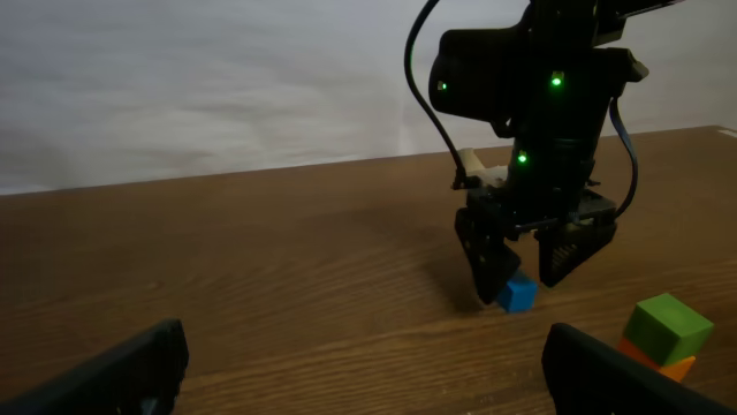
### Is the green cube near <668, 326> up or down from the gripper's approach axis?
down

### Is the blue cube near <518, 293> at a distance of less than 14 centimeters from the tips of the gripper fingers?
No.

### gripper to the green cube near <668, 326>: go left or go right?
right

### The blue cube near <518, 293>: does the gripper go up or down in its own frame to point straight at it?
down

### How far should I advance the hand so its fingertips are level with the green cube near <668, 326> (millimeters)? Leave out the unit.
98

